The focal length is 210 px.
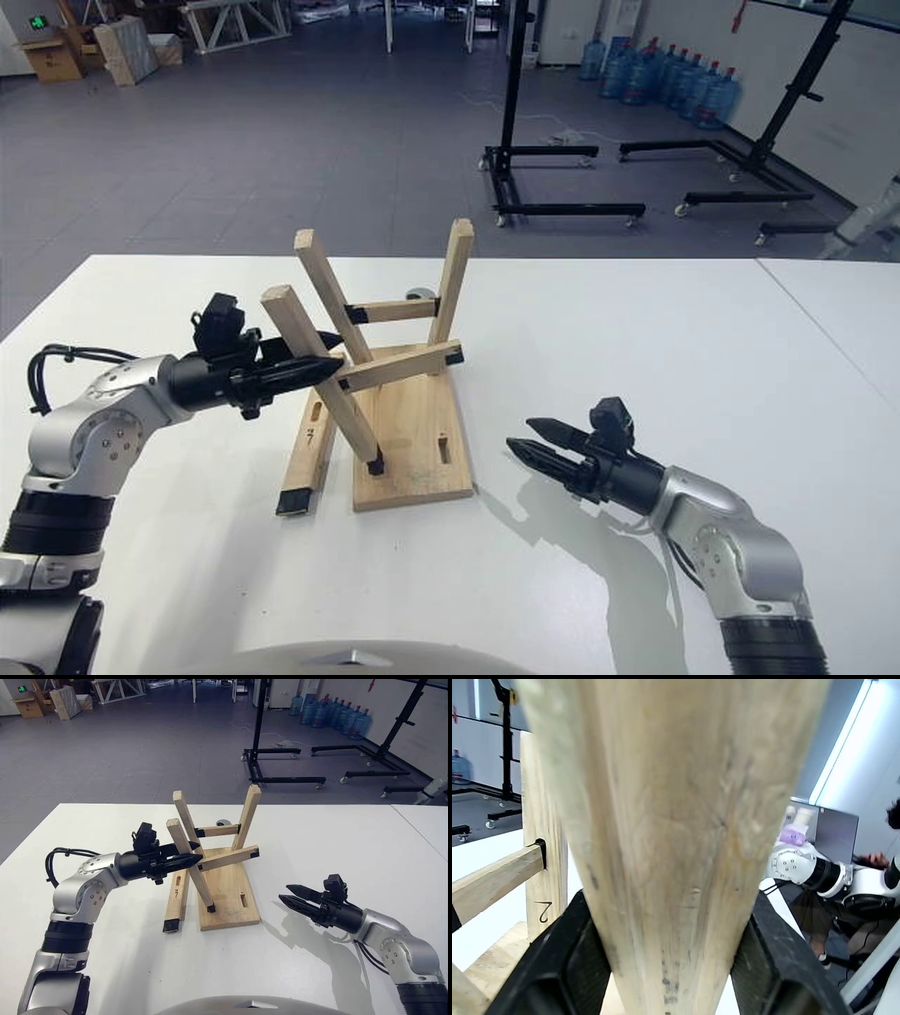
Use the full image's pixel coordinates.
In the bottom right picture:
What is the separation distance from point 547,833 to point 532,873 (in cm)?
3.7

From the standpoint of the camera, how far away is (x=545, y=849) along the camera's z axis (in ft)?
0.640

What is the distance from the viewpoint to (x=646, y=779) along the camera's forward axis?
40 mm

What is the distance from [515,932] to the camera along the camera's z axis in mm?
254

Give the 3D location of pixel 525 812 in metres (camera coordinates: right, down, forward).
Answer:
(-0.129, -0.043, 0.183)

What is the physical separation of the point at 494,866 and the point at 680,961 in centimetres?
16.2

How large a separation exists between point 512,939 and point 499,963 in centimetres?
3.0

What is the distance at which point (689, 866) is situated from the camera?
5.1 centimetres

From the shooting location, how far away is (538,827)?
187mm

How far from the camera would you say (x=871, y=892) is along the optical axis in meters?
0.339

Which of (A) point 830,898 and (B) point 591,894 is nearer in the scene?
(B) point 591,894

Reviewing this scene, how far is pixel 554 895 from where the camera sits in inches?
8.60

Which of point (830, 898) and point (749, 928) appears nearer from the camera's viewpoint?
point (749, 928)

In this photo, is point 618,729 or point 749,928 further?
point 749,928

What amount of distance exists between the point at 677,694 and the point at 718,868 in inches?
1.37

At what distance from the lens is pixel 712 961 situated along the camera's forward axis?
67 mm

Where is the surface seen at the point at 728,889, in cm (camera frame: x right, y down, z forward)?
(1.3, 0.7, 5.5)
